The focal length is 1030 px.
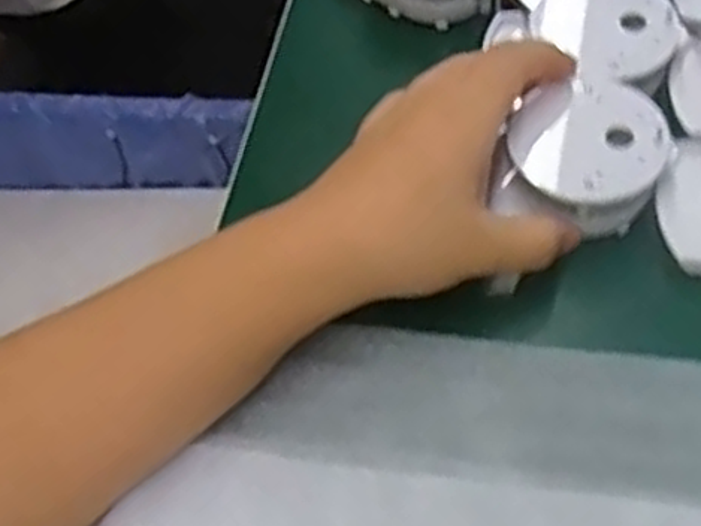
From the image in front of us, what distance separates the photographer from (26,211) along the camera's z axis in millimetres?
762

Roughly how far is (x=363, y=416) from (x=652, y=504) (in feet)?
0.353

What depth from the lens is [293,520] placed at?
356mm

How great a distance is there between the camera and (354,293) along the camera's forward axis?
38.4 centimetres

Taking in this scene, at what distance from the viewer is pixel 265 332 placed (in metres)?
0.380

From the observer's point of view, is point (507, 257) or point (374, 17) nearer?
point (507, 257)

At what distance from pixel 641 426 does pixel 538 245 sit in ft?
0.255

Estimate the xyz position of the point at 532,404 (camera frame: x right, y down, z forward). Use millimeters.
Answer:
(69, 54, 391)

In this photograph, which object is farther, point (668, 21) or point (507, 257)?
point (668, 21)

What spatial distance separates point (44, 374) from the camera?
0.365m

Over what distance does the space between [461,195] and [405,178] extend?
0.071 ft

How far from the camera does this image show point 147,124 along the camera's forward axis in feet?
2.328

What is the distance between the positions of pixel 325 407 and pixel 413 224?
77 mm

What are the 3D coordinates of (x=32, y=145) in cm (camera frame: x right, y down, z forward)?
(-22.8, -8.4, 73.8)

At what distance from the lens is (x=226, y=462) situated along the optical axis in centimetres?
37.5

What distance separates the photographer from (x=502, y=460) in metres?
0.371

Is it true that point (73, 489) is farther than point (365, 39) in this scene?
No

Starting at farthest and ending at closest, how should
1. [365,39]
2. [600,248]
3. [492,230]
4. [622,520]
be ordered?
1. [365,39]
2. [600,248]
3. [492,230]
4. [622,520]

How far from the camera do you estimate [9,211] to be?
0.765 meters

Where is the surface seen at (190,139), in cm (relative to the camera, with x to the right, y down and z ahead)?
(-11.2, -8.6, 71.8)

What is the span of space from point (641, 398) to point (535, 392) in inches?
1.58

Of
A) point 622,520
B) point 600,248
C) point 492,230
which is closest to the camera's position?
point 622,520

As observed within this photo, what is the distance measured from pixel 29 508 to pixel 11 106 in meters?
0.415
